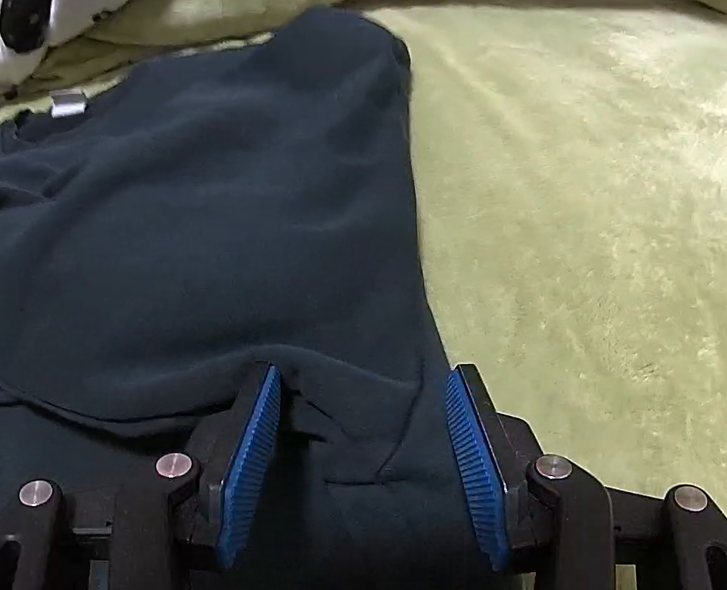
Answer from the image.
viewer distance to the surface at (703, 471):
106 millimetres
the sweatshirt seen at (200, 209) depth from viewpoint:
155 millimetres
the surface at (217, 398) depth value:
120 millimetres
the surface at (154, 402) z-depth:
122 millimetres
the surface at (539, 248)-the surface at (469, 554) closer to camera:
the surface at (469, 554)
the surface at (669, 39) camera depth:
273 millimetres
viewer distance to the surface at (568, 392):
133 millimetres
